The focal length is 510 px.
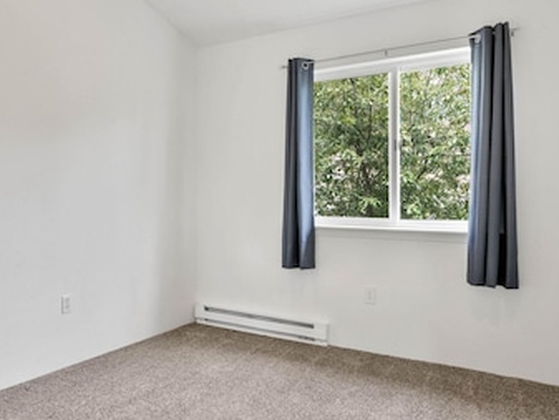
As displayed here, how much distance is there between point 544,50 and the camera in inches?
116

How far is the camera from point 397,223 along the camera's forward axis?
347 centimetres

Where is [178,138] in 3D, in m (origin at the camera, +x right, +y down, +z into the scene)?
(-0.82, -0.57, 3.97)

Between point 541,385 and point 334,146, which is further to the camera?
point 334,146

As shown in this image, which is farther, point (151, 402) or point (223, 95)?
point (223, 95)

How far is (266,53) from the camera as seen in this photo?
381 centimetres

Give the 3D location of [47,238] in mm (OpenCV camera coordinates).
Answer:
(-1383, 167, 2884)

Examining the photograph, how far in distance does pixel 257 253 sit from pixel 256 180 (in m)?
0.55

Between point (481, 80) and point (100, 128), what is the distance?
2341 millimetres

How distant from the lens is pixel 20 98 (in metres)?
2.72

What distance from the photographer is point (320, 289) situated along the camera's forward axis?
364cm

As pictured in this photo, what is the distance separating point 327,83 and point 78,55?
5.70 ft

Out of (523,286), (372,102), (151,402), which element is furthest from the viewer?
(372,102)

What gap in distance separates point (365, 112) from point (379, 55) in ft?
1.29

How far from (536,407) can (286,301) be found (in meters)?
1.68

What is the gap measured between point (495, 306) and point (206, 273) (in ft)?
6.87

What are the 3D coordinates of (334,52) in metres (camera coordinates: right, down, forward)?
(0.37, -1.10, 3.59)

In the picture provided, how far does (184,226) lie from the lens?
4018 millimetres

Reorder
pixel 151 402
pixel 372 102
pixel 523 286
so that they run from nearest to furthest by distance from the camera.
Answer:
pixel 151 402
pixel 523 286
pixel 372 102

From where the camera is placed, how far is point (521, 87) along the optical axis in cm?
301

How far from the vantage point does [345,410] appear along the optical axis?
253 centimetres

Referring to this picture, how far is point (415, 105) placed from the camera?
3443mm

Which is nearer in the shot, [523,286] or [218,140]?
[523,286]
